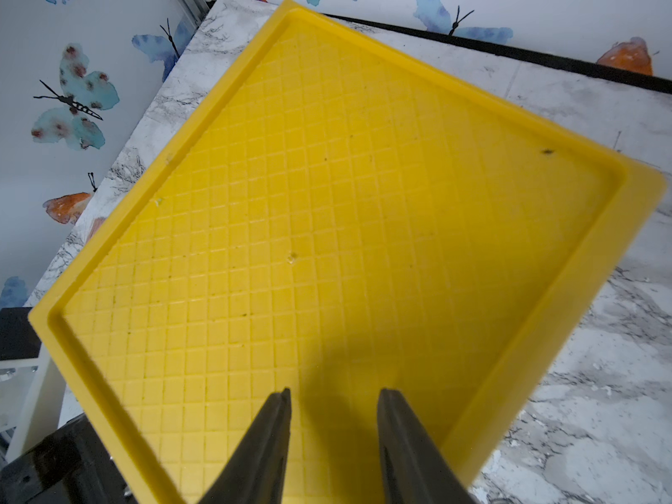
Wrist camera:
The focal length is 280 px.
[INFO] distant one of the spot at (385, 340), the spot at (384, 475): the spot at (385, 340)
[INFO] camera-to-spot at (376, 182) distance: 12.9cm
[INFO] nearer of the spot at (398, 40) and the spot at (464, 100): the spot at (464, 100)
[INFO] viewer distance to the spot at (255, 299): 12.4cm
[INFO] Euclidean the spot at (464, 100)–the spot at (470, 222): 5.6cm
